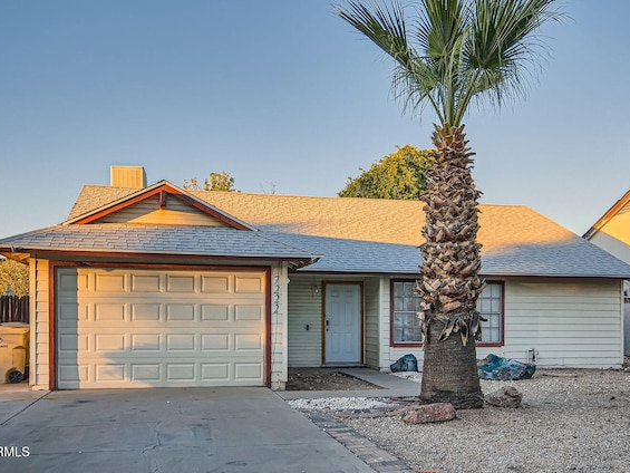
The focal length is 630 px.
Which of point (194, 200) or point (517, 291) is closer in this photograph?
point (194, 200)

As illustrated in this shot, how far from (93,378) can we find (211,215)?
3.78 meters

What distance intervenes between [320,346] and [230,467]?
10088 mm

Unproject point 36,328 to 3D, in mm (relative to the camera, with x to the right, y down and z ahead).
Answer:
(-4990, 1647, 11138)

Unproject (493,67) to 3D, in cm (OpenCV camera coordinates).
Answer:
(277, -262, 974)

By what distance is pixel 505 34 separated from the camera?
9.09 m

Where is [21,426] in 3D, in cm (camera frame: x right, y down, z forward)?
(-376, 244, 797)

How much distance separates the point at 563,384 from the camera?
12880 millimetres

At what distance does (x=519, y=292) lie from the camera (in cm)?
1642

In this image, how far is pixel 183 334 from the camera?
39.0 ft

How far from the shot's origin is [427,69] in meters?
9.86

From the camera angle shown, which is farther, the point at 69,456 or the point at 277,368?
the point at 277,368

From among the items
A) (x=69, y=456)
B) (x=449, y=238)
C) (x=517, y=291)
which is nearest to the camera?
(x=69, y=456)

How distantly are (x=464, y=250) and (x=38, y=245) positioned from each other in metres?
7.07

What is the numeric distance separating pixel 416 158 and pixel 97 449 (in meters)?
30.1

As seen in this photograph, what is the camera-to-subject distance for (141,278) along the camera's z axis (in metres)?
11.8

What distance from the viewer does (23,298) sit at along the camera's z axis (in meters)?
14.8

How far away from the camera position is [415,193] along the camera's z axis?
3469cm

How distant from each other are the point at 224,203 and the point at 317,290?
429 centimetres

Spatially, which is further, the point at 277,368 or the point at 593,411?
the point at 277,368

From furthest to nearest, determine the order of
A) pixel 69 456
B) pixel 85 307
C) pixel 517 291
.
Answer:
pixel 517 291 → pixel 85 307 → pixel 69 456

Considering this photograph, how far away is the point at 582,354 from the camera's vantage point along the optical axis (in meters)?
16.8

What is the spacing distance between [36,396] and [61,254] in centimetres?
245
